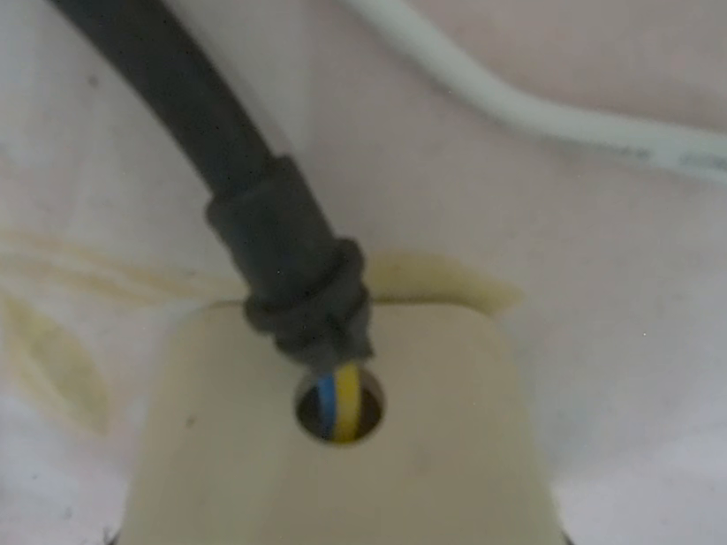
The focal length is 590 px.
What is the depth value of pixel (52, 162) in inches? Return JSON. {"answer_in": 2.3}
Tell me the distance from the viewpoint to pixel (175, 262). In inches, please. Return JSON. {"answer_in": 2.7}
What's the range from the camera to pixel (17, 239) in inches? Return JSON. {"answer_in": 2.6}
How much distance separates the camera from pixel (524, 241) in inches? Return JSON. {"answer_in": 2.8}
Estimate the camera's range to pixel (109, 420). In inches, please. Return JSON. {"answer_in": 3.5}
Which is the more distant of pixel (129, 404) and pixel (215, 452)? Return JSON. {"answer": "pixel (129, 404)"}
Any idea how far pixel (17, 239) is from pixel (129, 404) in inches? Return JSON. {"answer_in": 1.2}
